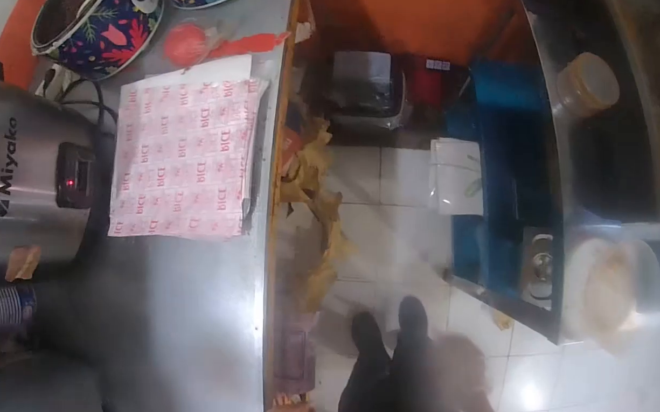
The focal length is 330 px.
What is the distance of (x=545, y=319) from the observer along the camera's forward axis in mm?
429

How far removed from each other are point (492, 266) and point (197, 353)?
67.3 centimetres

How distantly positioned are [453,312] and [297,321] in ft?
2.161

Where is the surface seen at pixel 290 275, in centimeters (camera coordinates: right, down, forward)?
(-12.6, 22.0, 102.8)

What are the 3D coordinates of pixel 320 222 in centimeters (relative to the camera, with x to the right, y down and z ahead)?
(-2.9, 5.3, 104.6)

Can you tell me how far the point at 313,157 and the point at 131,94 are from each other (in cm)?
62.6

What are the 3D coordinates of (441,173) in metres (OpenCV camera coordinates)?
(0.393, -0.121, 1.125)

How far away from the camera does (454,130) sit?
1142 millimetres

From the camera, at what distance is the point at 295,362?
2.805ft

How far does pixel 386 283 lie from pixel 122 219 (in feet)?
3.188

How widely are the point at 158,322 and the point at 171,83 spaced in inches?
17.04

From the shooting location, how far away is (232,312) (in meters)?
0.475

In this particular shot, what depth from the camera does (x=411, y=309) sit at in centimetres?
118.6

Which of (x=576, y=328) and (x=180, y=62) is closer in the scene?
(x=576, y=328)

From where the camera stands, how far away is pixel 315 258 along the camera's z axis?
40.75 inches

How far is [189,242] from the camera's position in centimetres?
48.4

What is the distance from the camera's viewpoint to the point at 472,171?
104.9 centimetres

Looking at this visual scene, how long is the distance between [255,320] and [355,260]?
2.690 ft

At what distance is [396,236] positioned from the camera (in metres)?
1.246
